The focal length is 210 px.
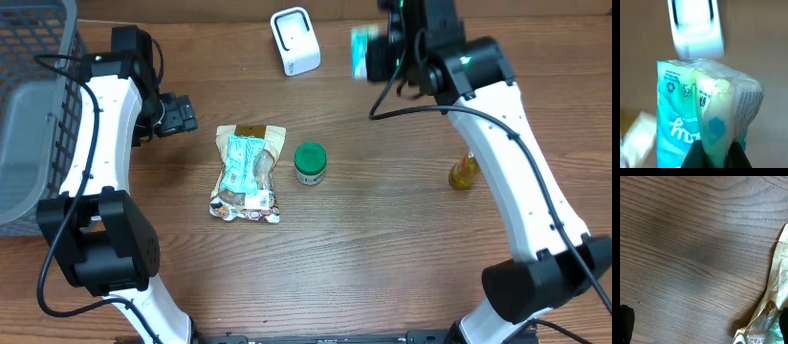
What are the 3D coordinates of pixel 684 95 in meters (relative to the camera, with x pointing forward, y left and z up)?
(0.103, 0.009, -0.005)

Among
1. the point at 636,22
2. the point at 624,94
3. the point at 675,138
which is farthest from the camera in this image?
the point at 636,22

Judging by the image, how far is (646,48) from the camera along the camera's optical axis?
0.481 m

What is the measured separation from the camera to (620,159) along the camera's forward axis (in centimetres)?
38.0

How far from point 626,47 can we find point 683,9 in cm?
18.1

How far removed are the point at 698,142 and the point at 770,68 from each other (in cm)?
33.7

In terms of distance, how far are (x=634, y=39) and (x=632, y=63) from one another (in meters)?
0.061

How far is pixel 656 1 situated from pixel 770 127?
0.392 metres

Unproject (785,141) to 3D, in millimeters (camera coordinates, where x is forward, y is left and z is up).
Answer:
(353, -140, -98)

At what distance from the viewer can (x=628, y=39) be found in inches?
19.75

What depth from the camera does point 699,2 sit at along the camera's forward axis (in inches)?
15.16

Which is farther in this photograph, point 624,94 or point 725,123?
point 624,94

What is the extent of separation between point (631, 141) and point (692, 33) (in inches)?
8.78

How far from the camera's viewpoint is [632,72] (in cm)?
47.1

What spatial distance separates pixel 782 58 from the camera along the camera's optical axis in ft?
1.303

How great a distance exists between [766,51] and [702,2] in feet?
0.509

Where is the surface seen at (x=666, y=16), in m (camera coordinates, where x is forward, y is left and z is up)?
(0.495, 0.086, 0.157)

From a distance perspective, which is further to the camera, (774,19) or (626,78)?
(626,78)

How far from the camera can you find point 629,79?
0.467 m

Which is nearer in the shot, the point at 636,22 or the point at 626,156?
the point at 626,156

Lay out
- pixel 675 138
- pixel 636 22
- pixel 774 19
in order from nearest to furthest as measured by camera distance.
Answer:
pixel 675 138
pixel 774 19
pixel 636 22

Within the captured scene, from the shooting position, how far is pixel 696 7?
1.266ft

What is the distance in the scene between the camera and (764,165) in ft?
1.153
